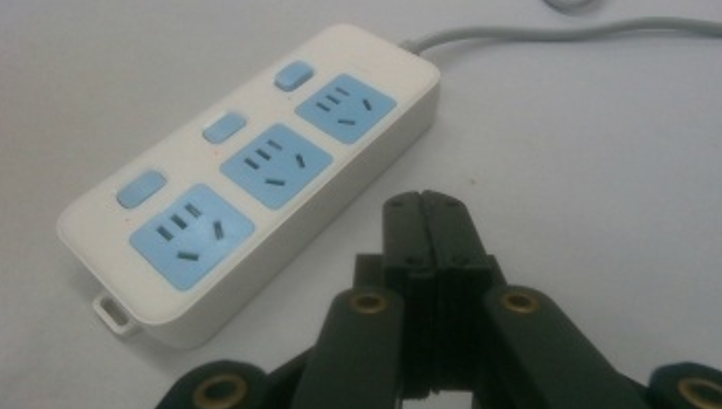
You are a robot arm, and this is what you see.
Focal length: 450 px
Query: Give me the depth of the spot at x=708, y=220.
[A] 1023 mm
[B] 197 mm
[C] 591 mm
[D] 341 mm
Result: B
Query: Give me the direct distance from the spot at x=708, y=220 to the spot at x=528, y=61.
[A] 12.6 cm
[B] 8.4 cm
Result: A
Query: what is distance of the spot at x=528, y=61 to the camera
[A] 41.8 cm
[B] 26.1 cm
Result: B
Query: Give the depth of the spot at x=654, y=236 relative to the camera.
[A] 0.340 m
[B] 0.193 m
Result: B
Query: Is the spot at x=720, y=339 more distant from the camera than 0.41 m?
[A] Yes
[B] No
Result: B
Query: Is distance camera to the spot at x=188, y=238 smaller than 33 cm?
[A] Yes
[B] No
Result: A
